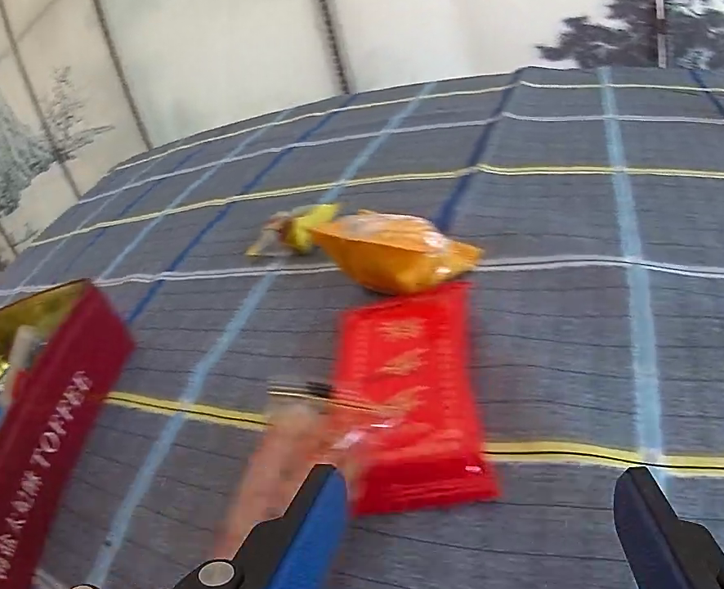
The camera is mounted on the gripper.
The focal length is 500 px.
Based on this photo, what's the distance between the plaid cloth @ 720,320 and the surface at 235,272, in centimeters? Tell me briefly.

Measured point to point, the plaid cloth @ 720,320 and the surface at 235,272 are 27.8 cm apart.

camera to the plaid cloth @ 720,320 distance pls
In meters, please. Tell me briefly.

The camera sees the plaid cloth @ 720,320 at a depth of 0.170 m.

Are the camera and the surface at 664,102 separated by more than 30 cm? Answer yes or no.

Yes.

